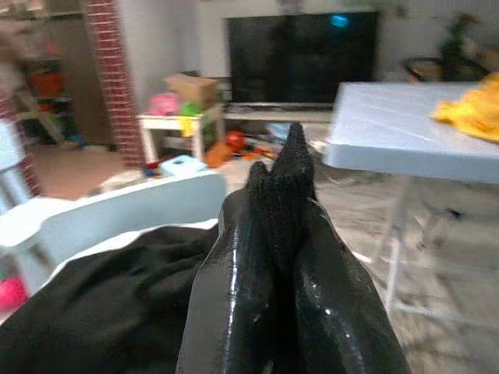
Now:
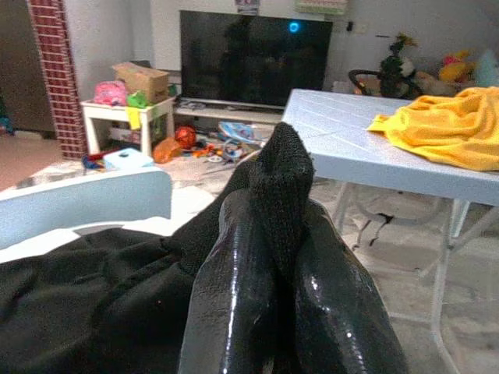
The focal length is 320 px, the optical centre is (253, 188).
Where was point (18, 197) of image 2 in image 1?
[90, 204]
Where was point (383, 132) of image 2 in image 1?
[448, 120]
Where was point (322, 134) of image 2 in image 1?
[378, 126]
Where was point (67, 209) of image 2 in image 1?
[131, 213]
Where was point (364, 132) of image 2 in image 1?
[426, 120]
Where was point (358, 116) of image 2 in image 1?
[416, 105]
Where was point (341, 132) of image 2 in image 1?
[400, 123]
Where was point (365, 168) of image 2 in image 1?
[429, 159]
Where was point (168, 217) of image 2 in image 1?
hidden
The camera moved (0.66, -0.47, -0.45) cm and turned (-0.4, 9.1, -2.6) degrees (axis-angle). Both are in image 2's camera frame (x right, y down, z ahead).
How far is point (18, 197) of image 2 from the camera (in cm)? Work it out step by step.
Same point in image 1: (90, 204)
Lens distortion: small
Without the rotation = (90, 204) rotated by (0.4, -9.1, 2.6) degrees = (19, 194)
Parallax in y = 194 - 197 = -3 px, too small to triangulate
Depth ~ 55.2 cm
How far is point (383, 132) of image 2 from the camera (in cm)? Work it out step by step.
Same point in image 1: (448, 120)
Lens distortion: small
Without the rotation = (448, 120) rotated by (0.4, -9.1, 2.6) degrees = (387, 130)
Parallax in x = 387 - 383 = 4 px, too small to triangulate
Depth ~ 68.4 cm
